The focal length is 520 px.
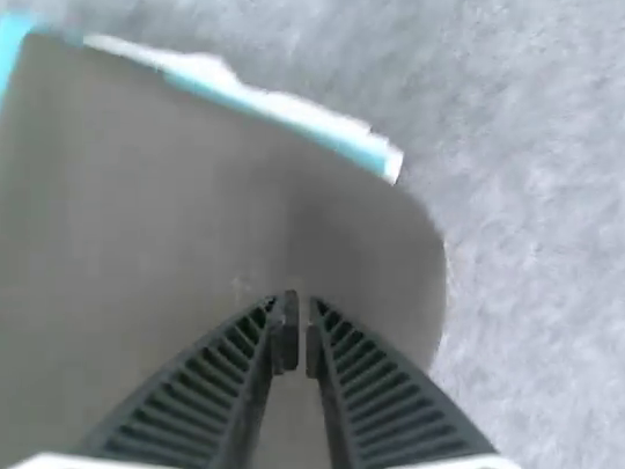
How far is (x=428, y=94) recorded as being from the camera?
270 mm

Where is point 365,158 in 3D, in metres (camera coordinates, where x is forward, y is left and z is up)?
(0.225, -0.023, 0.033)

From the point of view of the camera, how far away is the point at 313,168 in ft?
0.695

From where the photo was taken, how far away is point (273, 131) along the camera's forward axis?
0.202 metres

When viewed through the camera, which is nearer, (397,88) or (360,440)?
(360,440)

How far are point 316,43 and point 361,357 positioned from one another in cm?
18.6

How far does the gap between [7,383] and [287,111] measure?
0.143 meters

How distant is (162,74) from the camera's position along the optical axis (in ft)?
0.630

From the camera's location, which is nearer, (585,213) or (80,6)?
(80,6)

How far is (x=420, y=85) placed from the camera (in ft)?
0.880

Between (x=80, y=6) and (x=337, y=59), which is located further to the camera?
(x=337, y=59)

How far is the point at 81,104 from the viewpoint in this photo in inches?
6.84

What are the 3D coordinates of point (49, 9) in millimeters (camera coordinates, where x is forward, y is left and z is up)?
(221, 110, 94)

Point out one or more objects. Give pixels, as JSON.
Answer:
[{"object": "dark shirt", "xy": [185, 244]}]

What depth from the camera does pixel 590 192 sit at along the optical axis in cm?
30.0

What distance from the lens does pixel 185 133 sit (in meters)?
0.189

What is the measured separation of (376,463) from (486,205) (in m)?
0.223

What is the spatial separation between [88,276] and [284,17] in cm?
14.8
